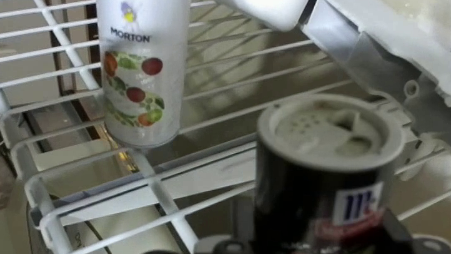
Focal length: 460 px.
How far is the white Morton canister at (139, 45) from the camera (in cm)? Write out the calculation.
Physical size ≈ 3.9 cm
Edge pixels: (99, 45), (187, 45)
Size in the image = 187 - 99 = 88 px
Depth = focal length * physical size / size in the image = 460 * 3.9 / 88 = 20.4 cm
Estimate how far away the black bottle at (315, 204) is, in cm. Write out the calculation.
Physical size ≈ 3.7 cm
Edge pixels: (255, 189), (381, 222)
Size in the image = sqrt((381 - 255)^2 + (222 - 189)^2) = 130 px
Depth = focal length * physical size / size in the image = 460 * 3.7 / 130 = 13.1 cm
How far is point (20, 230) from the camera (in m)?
0.520
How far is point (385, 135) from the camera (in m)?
0.127
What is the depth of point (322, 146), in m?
0.124
